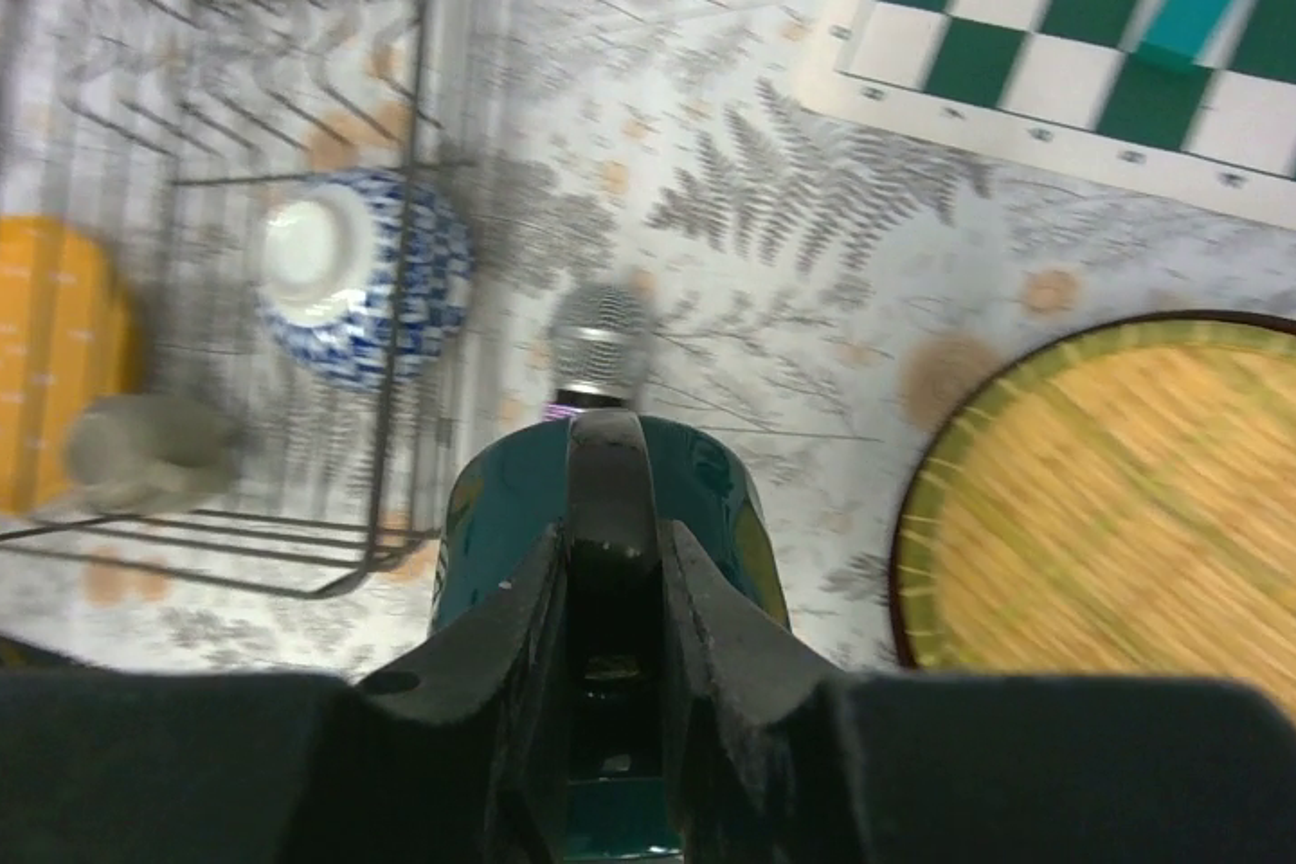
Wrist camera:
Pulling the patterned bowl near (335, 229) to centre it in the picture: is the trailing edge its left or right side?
left

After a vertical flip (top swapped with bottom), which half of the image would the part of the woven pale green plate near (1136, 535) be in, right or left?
right

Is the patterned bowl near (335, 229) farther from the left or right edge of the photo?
right

